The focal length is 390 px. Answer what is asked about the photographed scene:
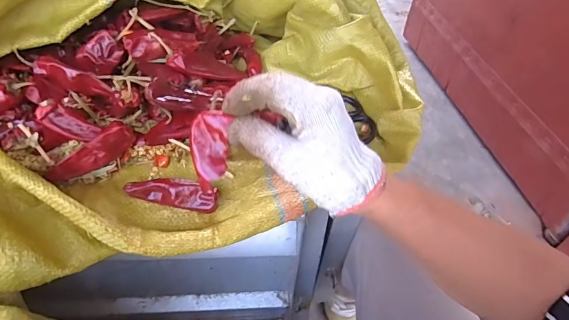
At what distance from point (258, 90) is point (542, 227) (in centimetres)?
118.3

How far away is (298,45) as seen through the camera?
53.6cm

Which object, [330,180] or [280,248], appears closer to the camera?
[330,180]

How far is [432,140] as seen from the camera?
134.2 centimetres

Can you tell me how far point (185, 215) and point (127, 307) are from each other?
232 millimetres

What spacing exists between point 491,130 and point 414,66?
18.51 inches

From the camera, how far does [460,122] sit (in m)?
1.39

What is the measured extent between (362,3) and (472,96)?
0.93m

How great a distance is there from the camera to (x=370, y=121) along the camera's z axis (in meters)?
0.50

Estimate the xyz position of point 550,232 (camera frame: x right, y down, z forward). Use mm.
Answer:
(758, 207, 1109)

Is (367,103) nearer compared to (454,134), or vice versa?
(367,103)

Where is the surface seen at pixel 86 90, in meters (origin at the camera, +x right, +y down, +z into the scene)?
(-0.215, -0.075, 0.422)

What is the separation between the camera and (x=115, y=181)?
0.39 metres

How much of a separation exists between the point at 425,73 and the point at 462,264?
1.40 m

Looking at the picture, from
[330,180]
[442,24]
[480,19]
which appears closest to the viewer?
[330,180]

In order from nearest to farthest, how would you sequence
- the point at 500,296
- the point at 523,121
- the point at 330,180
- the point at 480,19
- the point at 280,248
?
the point at 330,180, the point at 500,296, the point at 280,248, the point at 523,121, the point at 480,19

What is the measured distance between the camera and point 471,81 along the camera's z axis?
1.34 metres

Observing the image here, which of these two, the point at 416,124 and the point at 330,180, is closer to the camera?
the point at 330,180

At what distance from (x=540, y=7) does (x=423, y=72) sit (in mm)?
558

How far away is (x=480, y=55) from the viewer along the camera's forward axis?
1.29 meters

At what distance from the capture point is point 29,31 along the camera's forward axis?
0.42 meters

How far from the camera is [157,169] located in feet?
1.31

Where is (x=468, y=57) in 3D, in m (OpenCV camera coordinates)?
(0.634, -0.355, 1.341)
